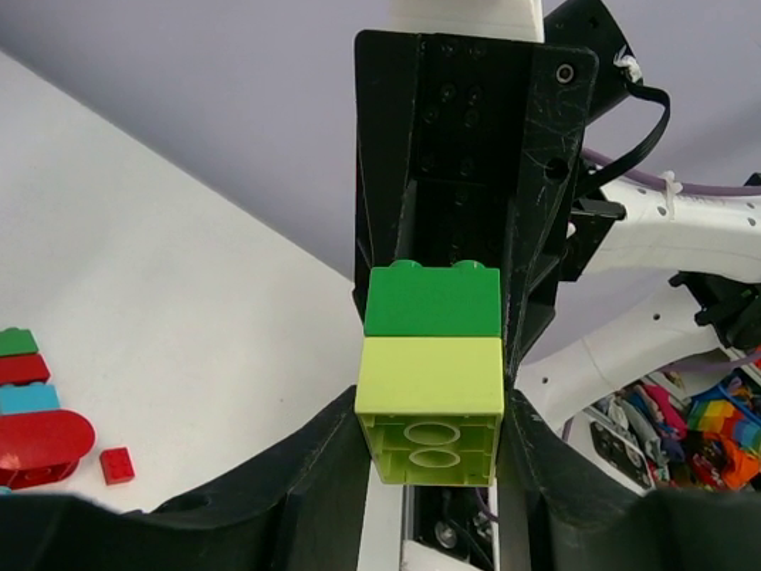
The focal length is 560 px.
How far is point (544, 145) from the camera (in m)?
0.18
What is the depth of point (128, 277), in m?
0.50
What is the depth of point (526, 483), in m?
0.08
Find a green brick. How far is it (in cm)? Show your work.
Position in the image: (418, 300)
Opposite edges: (368, 298), (499, 299)
Apparent size = sqrt((499 - 368)^2 + (299 - 298)^2) = 131 px
Real size: about 3.1 cm
Distance from the camera = focal length * real size / apparent size = 560 * 3.1 / 131 = 13.3 cm
